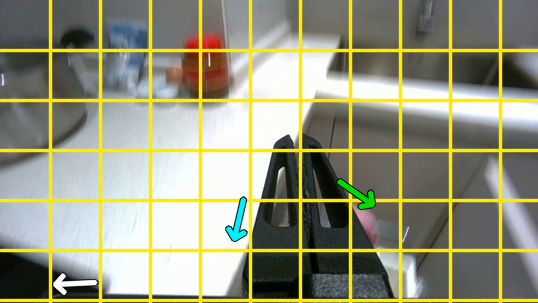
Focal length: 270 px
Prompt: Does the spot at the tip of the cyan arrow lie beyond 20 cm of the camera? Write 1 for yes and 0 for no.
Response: 1

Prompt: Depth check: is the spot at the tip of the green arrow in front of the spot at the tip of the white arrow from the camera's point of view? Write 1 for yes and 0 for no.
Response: 0

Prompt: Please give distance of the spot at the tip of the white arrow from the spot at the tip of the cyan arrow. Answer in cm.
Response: About 16.9 cm apart.

